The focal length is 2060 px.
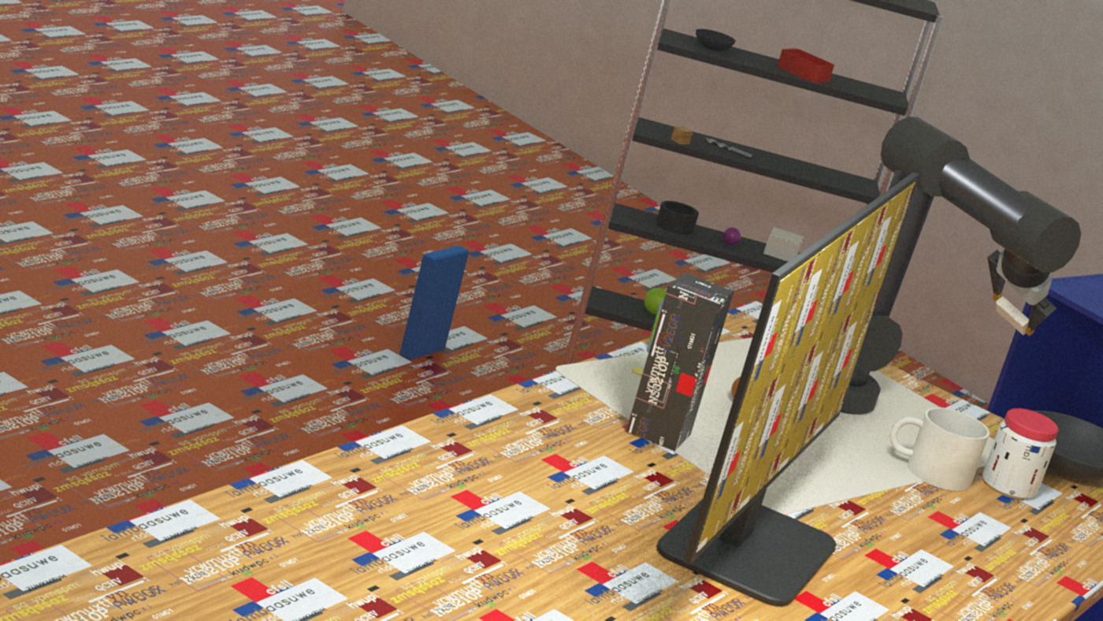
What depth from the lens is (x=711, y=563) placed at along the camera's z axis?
2370 mm

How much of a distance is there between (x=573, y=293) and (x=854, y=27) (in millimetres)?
1155

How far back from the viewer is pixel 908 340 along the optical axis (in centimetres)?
587.4

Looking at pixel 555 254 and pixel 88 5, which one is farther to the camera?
pixel 88 5

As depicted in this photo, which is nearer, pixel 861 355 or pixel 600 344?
pixel 861 355

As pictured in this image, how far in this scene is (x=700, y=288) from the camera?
8.559 feet

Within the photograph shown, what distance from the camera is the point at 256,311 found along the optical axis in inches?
197.97

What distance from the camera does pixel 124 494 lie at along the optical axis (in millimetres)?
4055

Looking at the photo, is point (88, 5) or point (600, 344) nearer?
point (600, 344)

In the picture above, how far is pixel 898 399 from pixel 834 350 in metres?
0.585

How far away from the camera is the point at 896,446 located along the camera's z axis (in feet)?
9.123

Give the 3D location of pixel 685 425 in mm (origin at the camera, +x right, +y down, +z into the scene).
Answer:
(173, 148, 2655)

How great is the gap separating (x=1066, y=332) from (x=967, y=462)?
4.187 ft

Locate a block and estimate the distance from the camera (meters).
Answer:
(1012, 314), 3.050 meters

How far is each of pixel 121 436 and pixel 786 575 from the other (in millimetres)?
2217

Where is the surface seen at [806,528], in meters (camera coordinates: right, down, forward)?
(0.312, 0.267, 2.516)

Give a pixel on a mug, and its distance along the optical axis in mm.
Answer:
(944, 448), 2733 mm

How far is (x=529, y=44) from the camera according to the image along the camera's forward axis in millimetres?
7017

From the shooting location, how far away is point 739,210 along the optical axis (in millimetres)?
6334
